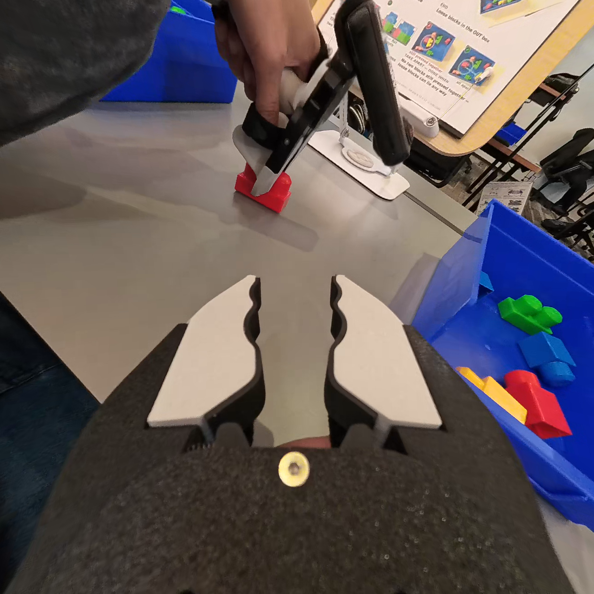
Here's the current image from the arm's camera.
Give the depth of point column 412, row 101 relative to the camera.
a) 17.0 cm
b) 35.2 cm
b
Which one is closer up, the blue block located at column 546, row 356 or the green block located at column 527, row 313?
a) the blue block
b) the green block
a
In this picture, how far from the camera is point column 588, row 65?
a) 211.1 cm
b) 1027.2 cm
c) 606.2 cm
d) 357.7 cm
d
